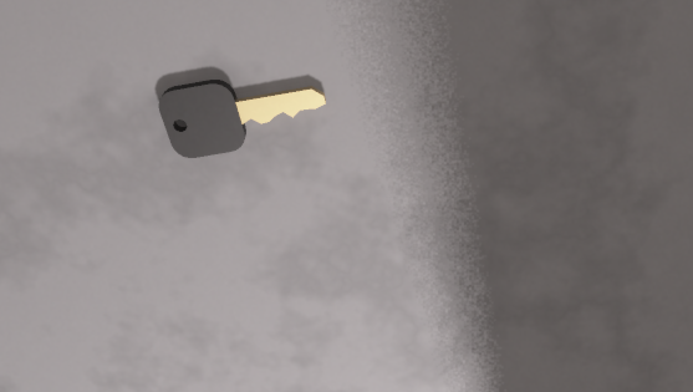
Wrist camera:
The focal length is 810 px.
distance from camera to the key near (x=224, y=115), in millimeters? 235
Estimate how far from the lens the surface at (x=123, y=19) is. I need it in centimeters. 22.5
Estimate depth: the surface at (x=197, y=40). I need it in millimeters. 227
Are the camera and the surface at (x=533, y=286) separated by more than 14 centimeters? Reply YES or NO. YES
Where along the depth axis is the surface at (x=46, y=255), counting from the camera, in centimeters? 26.8
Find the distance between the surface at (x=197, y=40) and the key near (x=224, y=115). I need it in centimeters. 2.3
